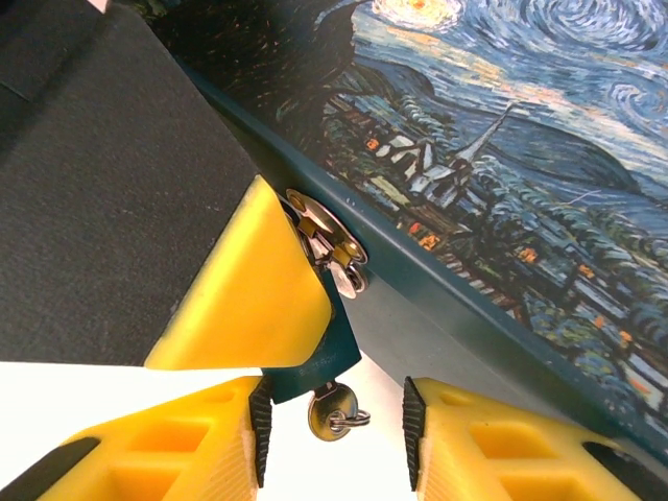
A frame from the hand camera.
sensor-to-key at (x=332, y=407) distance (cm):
10
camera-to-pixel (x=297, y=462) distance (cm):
16
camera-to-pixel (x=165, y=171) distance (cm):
6
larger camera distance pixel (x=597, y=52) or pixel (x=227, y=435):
pixel (x=597, y=52)
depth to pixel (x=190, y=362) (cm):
6
